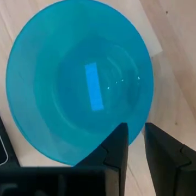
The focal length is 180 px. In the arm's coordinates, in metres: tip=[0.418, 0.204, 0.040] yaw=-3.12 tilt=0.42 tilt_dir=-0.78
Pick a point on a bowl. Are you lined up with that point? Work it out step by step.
Bowl: pixel (80, 82)
Going straight down, the gripper lands at: (150, 116)
Gap right in the image ≈ -0.066 m
Gap up in the image ≈ 0.031 m
Image right, in the arm's axes = (cos(yaw), sin(yaw)) = (cos(-3.12), sin(-3.12)) = (-1.000, -0.022)
Image up, in the arm's axes = (-sin(yaw), cos(yaw)) = (0.022, -1.000)
Move = gap right × image right + gap up × image up = -0.066 × (-1.000, -0.022) + 0.031 × (0.022, -1.000) = (0.067, -0.030) m
Goal = tip + move = (0.418, 0.204) + (0.067, -0.030) = (0.485, 0.174) m
Distance to move = √(0.067² + (-0.030)²) = 0.073 m
Lined up (within 0.02 m)? 0.073 ≥ 0.02, so no
